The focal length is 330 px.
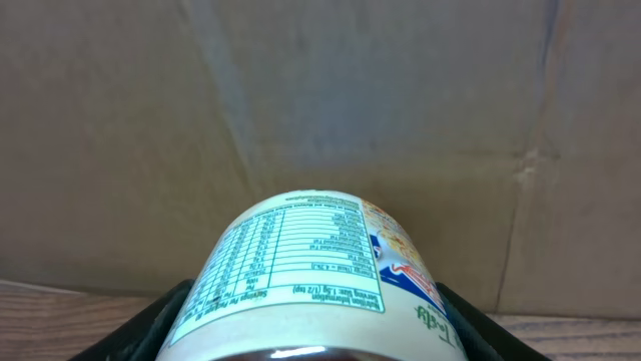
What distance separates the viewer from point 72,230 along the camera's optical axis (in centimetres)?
25.6

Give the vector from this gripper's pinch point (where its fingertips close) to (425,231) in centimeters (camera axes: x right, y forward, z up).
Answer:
(6.3, 9.5, 0.4)

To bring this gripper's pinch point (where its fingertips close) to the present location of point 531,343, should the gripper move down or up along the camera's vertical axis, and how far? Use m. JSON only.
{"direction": "down", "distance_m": 0.066}

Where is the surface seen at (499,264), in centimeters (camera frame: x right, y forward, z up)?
(10.9, 19.4, -5.1)

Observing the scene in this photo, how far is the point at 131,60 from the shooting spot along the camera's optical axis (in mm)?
158

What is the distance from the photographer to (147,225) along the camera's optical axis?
0.765 feet

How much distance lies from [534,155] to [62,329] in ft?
1.234

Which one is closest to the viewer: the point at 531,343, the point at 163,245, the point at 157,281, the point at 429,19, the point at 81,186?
the point at 429,19

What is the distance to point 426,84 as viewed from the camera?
0.457 feet

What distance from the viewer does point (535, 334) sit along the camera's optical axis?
0.202m

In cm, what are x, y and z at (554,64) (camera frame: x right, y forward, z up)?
(9.2, 12.5, 4.5)

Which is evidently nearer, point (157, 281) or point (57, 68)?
point (57, 68)

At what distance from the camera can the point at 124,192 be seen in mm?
217

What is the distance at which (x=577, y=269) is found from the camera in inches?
7.32

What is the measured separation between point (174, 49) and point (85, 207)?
155 mm

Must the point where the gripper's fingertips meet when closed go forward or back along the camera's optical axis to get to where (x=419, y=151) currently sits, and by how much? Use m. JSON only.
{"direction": "forward", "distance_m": 0.065}

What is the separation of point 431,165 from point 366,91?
0.051 metres

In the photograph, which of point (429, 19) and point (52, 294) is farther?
point (52, 294)

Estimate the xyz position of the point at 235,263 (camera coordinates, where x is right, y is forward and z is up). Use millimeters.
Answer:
(-19, 75, -20)

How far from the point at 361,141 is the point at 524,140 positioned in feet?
0.242

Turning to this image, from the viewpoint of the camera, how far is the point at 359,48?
13.6 centimetres

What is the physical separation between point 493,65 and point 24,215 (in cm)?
33.7

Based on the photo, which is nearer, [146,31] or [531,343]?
[146,31]

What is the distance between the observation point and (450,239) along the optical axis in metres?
0.190

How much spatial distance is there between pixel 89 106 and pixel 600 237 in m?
0.286

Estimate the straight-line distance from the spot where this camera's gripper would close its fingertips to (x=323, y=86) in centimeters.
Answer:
9.4

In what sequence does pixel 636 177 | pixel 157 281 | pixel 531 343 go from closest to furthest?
pixel 636 177
pixel 531 343
pixel 157 281
